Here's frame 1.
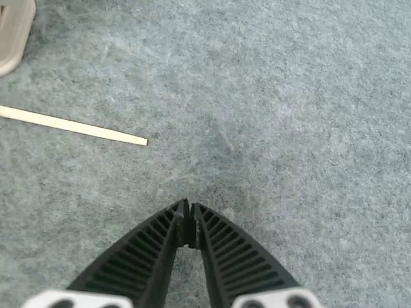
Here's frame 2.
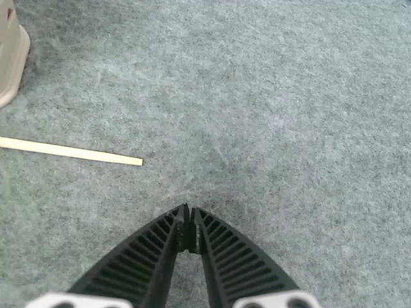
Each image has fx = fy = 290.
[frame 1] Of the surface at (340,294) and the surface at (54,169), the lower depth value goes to the surface at (54,169).
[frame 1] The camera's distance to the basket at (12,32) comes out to 0.173 metres.
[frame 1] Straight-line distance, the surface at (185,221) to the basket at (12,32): 0.156 metres.
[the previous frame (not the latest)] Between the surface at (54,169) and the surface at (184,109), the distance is 0.089 metres.
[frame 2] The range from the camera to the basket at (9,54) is 0.180 metres.
